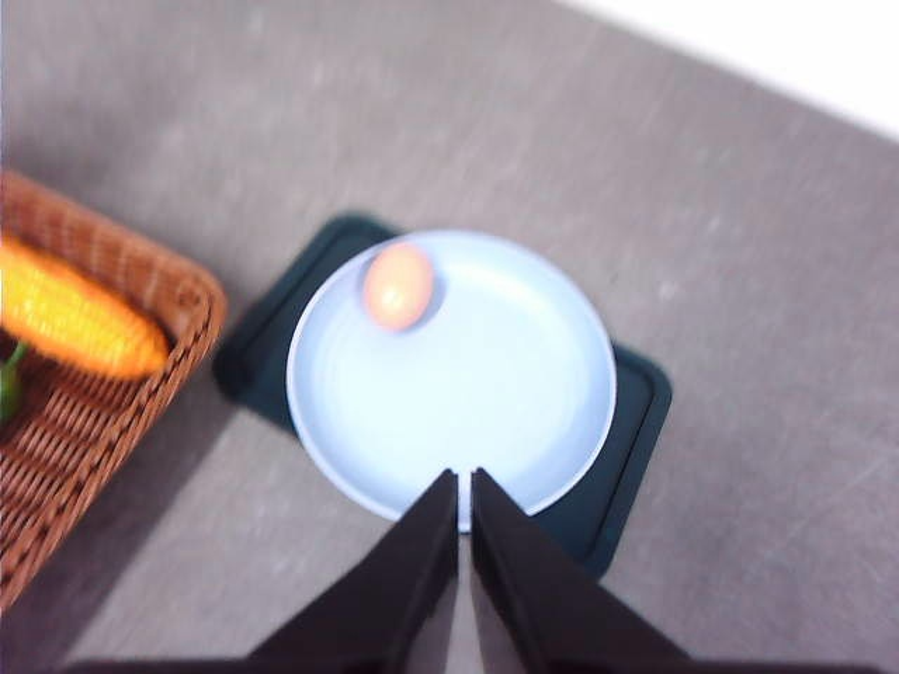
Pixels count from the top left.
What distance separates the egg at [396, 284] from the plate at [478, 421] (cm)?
10.0 cm
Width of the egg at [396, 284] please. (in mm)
43 mm
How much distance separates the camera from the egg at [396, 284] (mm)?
395 mm
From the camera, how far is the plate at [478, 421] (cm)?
39.6 cm
